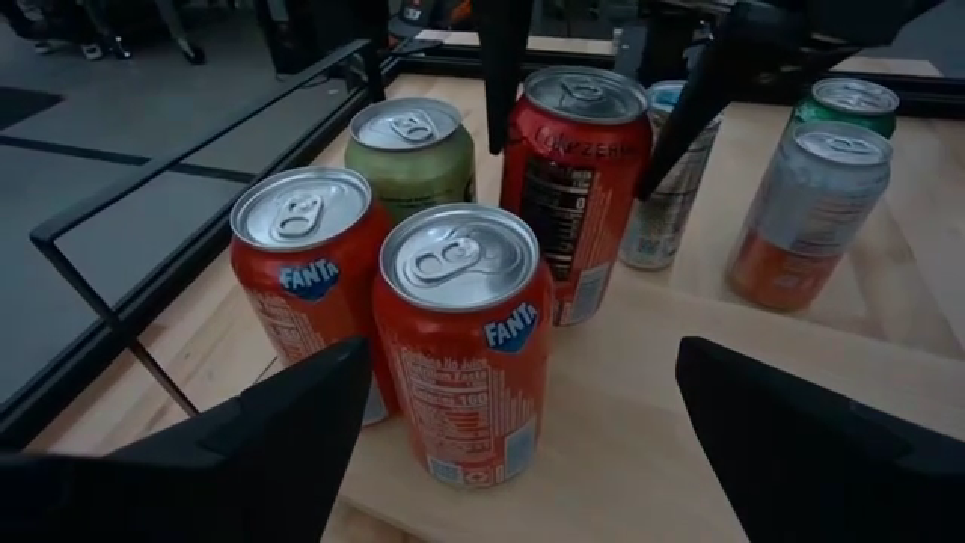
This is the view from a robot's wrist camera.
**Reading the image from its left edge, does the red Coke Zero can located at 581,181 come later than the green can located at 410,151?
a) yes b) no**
a

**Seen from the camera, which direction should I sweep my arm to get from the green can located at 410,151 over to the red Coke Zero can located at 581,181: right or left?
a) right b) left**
a

